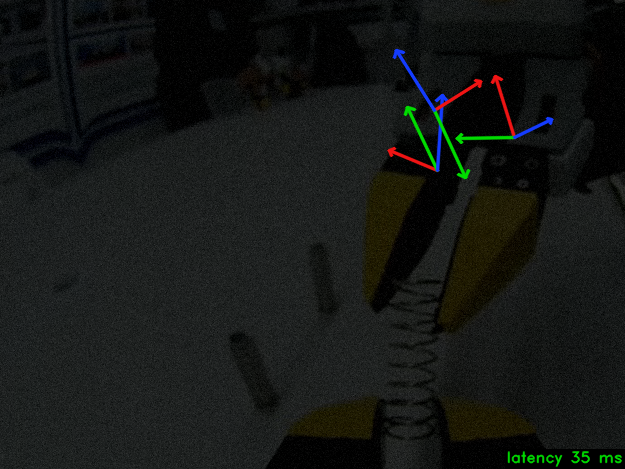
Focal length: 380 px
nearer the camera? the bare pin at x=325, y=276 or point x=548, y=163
point x=548, y=163
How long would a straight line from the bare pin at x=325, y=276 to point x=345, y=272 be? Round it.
roughly 0.07 m
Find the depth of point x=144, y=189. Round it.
roughly 0.68 m
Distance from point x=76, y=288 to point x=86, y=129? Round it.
roughly 2.02 m
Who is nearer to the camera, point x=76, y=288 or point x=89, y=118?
point x=76, y=288
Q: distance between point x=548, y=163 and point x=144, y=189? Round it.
roughly 0.70 m
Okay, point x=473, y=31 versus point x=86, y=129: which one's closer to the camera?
point x=473, y=31
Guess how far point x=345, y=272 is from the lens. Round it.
roughly 0.35 m
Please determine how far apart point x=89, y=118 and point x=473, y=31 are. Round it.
roughly 2.37 m
